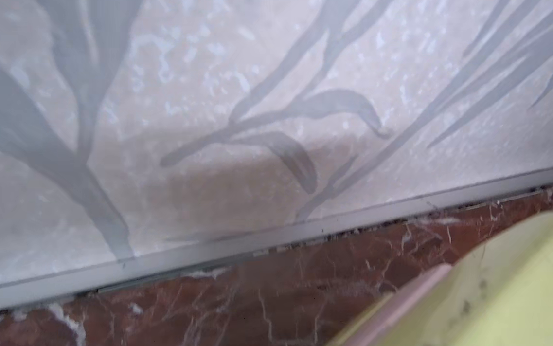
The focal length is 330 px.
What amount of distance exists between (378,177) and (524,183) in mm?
272

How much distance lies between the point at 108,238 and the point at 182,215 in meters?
0.075

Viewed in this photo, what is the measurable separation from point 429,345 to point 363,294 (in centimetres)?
25.9

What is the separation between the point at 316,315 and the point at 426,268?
0.151 meters

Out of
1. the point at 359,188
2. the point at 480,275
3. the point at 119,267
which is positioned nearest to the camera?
the point at 480,275

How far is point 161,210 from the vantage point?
0.306 meters

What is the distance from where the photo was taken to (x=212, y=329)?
0.309m

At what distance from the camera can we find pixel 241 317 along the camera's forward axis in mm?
318

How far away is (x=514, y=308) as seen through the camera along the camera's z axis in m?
0.118

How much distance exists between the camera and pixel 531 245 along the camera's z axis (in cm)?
13.8

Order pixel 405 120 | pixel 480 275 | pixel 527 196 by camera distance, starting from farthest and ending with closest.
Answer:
pixel 527 196, pixel 405 120, pixel 480 275

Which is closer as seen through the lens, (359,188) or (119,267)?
(119,267)

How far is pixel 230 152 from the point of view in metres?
0.274

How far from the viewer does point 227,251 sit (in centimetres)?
36.8

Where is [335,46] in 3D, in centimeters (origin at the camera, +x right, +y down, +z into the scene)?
(3.8, -7.6, 22.5)

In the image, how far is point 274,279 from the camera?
1.135ft

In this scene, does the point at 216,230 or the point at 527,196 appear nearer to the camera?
the point at 216,230

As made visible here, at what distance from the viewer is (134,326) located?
0.298m

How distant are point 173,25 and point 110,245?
0.756 feet

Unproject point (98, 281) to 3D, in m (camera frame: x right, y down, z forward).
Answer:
(-0.182, 0.104, 0.323)

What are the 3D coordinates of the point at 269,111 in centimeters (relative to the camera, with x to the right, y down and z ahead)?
(-0.6, -4.2, 25.1)

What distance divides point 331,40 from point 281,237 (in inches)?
9.03

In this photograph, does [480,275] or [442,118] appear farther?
[442,118]
